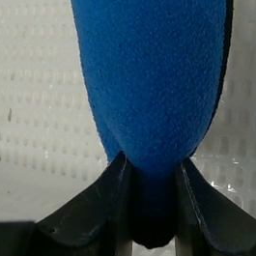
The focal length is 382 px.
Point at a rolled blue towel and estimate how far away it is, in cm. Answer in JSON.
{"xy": [150, 21], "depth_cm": 12.5}
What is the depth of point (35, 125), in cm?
27.8
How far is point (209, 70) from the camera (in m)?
0.130
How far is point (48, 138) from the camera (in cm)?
27.2
